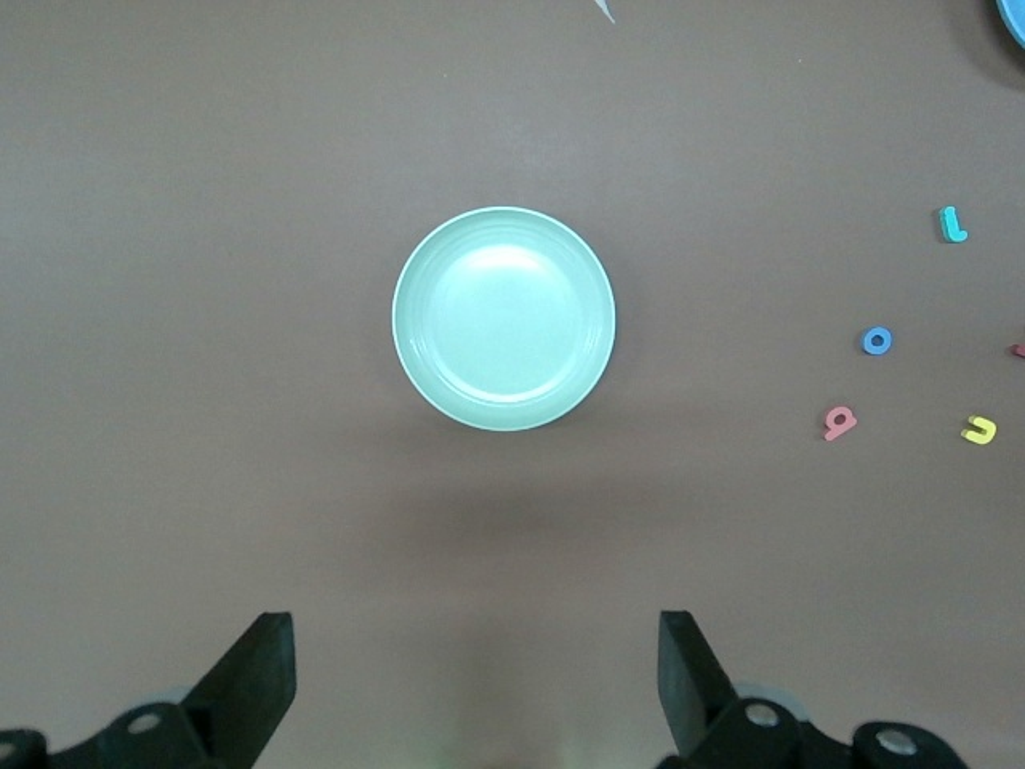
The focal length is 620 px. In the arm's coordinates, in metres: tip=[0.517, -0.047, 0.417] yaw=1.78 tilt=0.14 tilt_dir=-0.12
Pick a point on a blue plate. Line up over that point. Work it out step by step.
Blue plate: pixel (503, 308)
Spot straight below the gripper: (526, 360)
Gap right in the image ≈ -0.019 m
Gap up in the image ≈ 0.048 m
Image right, in the arm's axes = (cos(yaw), sin(yaw)) = (cos(1.78), sin(1.78)) = (-0.208, 0.978)
Image up, in the arm's axes = (-sin(yaw), cos(yaw)) = (-0.978, -0.208)
Move = gap right × image right + gap up × image up = -0.019 × (-0.208, 0.978) + 0.048 × (-0.978, -0.208) = (-0.043, -0.029) m
New position = tip + move = (0.517, -0.047) + (-0.043, -0.029) = (0.474, -0.076) m
Distance to move = √((-0.043)² + (-0.029)²) = 0.052 m
Lined up to begin with (within 0.02 m)? 0.052 ≥ 0.02, so no
